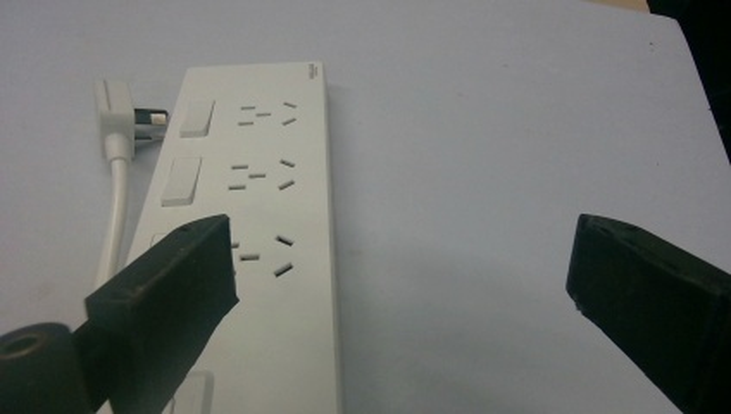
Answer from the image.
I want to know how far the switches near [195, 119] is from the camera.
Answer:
about 20.3cm
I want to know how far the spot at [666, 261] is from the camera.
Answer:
about 6.9cm
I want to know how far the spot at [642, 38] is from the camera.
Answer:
about 31.2cm
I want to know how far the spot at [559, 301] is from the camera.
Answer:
about 17.6cm
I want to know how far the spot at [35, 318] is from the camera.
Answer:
about 16.5cm
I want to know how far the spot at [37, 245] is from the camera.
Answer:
about 18.6cm
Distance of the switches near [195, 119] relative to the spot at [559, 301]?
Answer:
about 20.7cm
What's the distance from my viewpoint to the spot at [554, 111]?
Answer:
about 25.5cm
